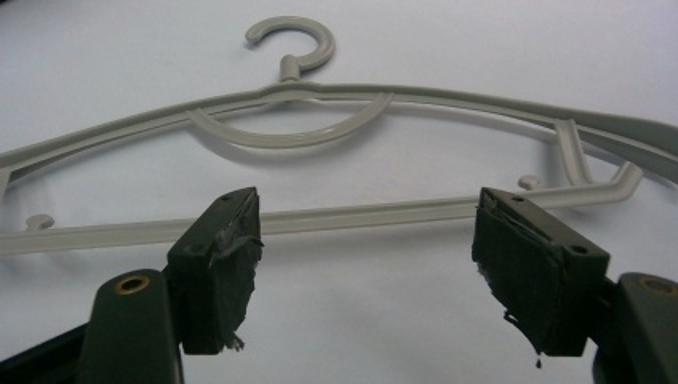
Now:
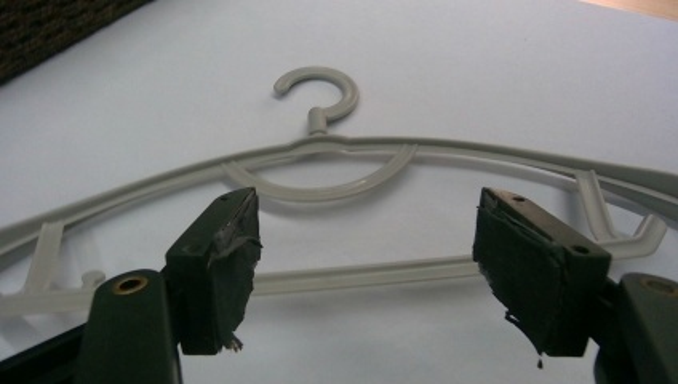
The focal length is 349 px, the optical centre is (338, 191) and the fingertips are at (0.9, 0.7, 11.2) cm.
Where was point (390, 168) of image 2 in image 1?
[362, 117]
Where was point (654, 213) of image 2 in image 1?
[631, 163]
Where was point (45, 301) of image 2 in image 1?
out of view
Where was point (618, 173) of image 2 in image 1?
[599, 123]
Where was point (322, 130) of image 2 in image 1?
[294, 77]
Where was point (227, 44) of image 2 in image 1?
out of view
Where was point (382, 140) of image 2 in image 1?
[357, 87]
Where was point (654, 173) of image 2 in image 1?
[638, 122]
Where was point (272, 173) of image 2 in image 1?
[241, 122]
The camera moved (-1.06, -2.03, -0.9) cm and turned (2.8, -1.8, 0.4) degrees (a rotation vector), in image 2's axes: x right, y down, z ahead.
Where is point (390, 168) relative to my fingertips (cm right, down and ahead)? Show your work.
Match in image 1: (362, 117)
Lens distortion: small
Corrected for the turn = (362, 117) rotated by (-2.8, 1.8, -0.4) degrees = (372, 134)
Disparity in y = 134 - 168 = -34 px
Pixels from centre = 134 - 191 = -57 px
Depth = (focal length × move down - pixels from centre × move ahead) / disparity = (349 × (-2.03) - (-57) × (-0.9)) / (-34) = (-708.47 - 51.3) / (-34) = -759.77 / (-34) = 22.3 cm
Right of the camera = (x - centre x) × depth / focal length = (390 - 338) × 22.3 / 349 = 3.3 cm
Down from the camera = (y - centre y) × depth / focal length = (168 - 191) × 22.3 / 349 = -1.5 cm
Offset = (right, down, depth) - fingertips = (3.3, -1.5, 22.3) - (0.9, 0.7, 11.2) = (2.4, -2.2, 11.1) cm
Would the fingertips close on that exact spot? no
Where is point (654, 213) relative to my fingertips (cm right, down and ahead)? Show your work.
Match in image 1: (631, 163)
Lens distortion: small
Corrected for the turn = (631, 163) rotated by (-2.8, 1.8, -0.4) degrees = (649, 177)
Disparity in y = 177 - 213 = -36 px
Pixels from centre = 177 - 191 = -14 px
Depth = (focal length × move down - pixels from centre × move ahead) / disparity = (349 × (-2.03) - (-14) × (-0.9)) / (-36) = (-708.47 - 12.6) / (-36) = -721.07 / (-36) = 20.0 cm
Right of the camera ≈ 18.3 cm
Down from the camera ≈ 1.3 cm
Offset = (right, down, depth) - fingertips = (18.3, 1.3, 20.0) - (0.9, 0.7, 11.2) = (17.4, 0.6, 8.8) cm
Would the fingertips close on that exact spot? no
